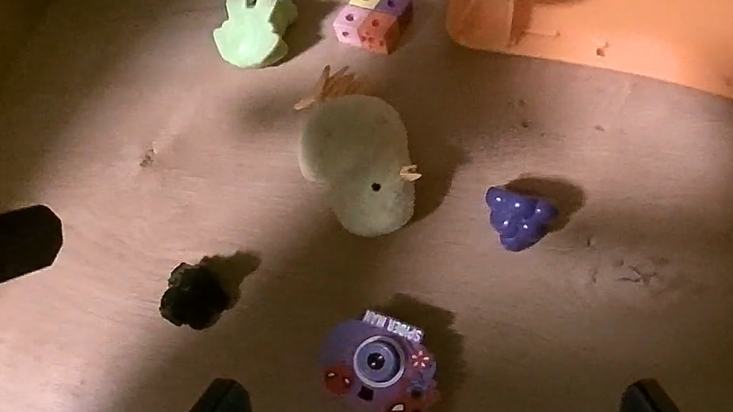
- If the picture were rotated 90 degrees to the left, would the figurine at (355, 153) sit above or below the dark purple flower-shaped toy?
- Below.
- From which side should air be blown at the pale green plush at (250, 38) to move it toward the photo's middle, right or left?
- Left.
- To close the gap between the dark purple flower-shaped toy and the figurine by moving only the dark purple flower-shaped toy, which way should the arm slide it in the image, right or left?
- Left.
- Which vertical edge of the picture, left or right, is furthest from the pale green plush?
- Right.
